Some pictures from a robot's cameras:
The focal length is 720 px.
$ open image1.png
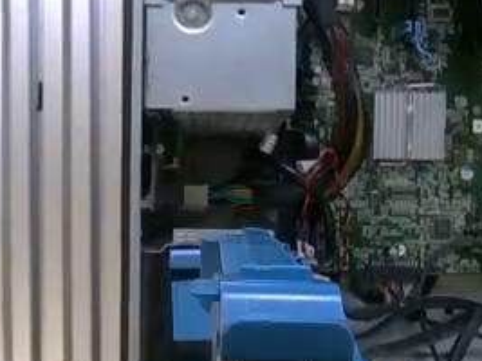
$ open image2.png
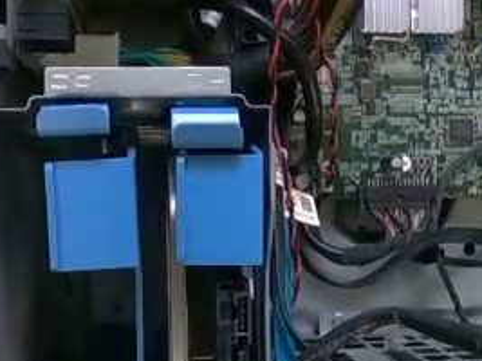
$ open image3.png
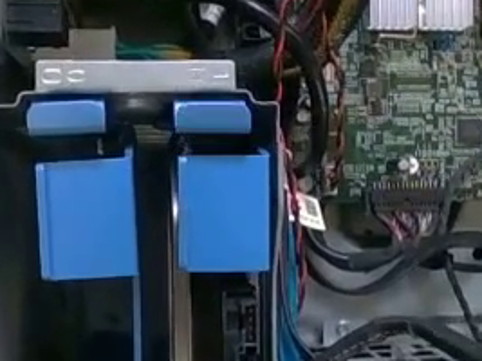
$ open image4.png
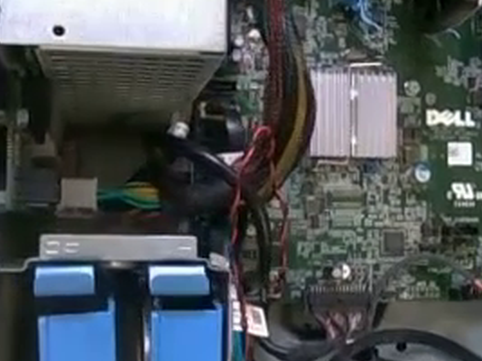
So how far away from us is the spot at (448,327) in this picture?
376 millimeters
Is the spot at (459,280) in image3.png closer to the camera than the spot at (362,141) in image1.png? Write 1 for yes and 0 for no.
1
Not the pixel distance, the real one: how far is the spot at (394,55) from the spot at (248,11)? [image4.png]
77 millimeters
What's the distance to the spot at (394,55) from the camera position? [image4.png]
366 millimeters
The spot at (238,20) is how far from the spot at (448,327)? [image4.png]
190 millimeters
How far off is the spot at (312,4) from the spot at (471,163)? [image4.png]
114 millimeters
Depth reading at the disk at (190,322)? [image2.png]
173 millimeters
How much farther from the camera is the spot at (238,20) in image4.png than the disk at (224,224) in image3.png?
190 millimeters
